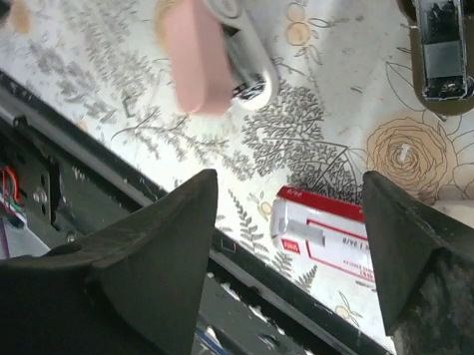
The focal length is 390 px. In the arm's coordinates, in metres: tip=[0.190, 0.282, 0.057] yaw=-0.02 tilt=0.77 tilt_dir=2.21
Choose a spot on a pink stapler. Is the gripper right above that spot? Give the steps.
Pink stapler: at (222, 63)
Spot straight below the gripper: (343, 143)
Gap right in the image ≈ -0.042 m
Gap up in the image ≈ 0.040 m
Image right, in the arm's axes = (cos(yaw), sin(yaw)) = (cos(-0.02), sin(-0.02)) = (1.000, -0.020)
Image up, in the arm's axes = (-sin(yaw), cos(yaw)) = (0.020, 1.000)
Move = gap right × image right + gap up × image up = -0.042 × (1.000, -0.020) + 0.040 × (0.020, 1.000) = (-0.041, 0.041) m
Target = tip + move = (0.190, 0.282) + (-0.041, 0.041) = (0.149, 0.323) m
Distance to move = √((-0.041)² + 0.041²) = 0.058 m
Lined up (within 0.02 m)? 0.058 ≥ 0.02, so no
